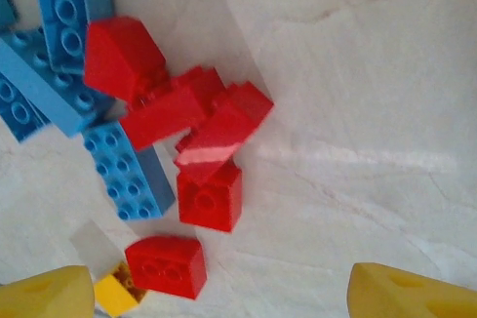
Is the red lego @ (166, 264) narrow enough for a parallel gripper with a 1.6 centimeters stroke? (Y/N)

N

Should the red lego @ (166, 264) go left or right if it is to be horizontally centred in this photo?

right

